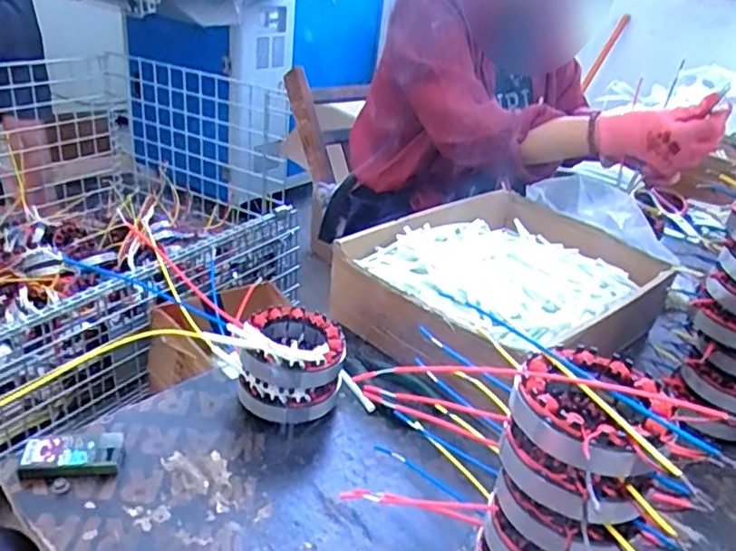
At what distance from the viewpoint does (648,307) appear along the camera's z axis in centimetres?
66.5

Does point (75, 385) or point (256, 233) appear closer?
point (75, 385)

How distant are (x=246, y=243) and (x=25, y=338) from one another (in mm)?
466

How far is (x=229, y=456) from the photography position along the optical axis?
1.622 ft

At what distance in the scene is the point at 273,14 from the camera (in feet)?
6.194

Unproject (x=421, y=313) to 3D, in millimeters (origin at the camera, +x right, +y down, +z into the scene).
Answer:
(48, 34, 568)

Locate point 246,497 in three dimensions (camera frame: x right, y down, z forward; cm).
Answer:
(-8.8, 16.1, 46.0)

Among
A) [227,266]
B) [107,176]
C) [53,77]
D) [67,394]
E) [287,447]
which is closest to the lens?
[287,447]

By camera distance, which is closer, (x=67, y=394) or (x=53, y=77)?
(x=67, y=394)

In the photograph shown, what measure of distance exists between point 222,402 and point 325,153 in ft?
2.701

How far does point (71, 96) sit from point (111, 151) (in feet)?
0.608

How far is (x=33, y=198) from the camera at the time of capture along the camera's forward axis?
63.94 inches

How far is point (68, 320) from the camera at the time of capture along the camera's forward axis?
1.058 metres

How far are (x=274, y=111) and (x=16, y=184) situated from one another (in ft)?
2.420

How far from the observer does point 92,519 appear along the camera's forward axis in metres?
0.428

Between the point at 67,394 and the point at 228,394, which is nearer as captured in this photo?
the point at 228,394

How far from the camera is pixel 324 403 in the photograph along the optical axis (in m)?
0.530

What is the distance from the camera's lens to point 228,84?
1555mm

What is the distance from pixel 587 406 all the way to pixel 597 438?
7.8cm

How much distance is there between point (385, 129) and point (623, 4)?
1160 millimetres

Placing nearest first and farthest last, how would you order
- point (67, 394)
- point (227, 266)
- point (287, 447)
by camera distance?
point (287, 447)
point (67, 394)
point (227, 266)

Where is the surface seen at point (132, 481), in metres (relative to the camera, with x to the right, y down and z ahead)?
(-0.172, 0.151, 0.464)

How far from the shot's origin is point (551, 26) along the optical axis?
104.4 cm
